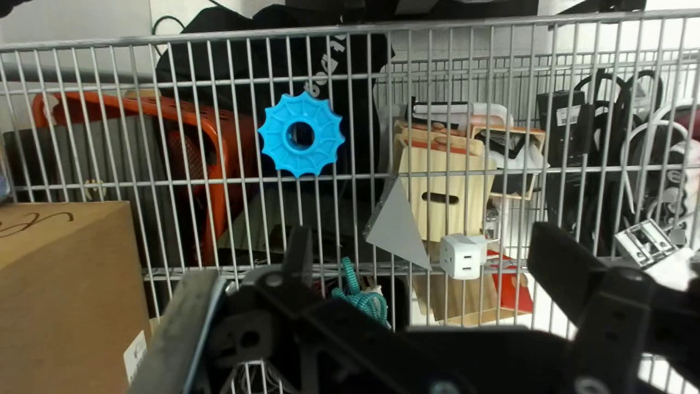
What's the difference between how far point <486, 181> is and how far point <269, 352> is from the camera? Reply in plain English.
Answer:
How much farther point <486, 181> is than point <269, 352> from the camera: 0.475 m.
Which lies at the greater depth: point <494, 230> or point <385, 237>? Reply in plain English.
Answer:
Between point <494, 230> and point <385, 237>, the object deeper in the scene is point <494, 230>.
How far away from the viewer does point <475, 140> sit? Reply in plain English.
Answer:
As far as I can tell, point <475, 140> is 0.699 m from the camera.
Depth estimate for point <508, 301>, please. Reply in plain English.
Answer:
The distance from the camera to point <508, 301> is 0.623 m.
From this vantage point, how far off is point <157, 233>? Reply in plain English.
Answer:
The distance from the camera to point <157, 233> is 0.464 m.
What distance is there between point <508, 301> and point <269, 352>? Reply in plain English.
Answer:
Straight-line distance, point <508, 301> to point <269, 352>: 0.585 m.
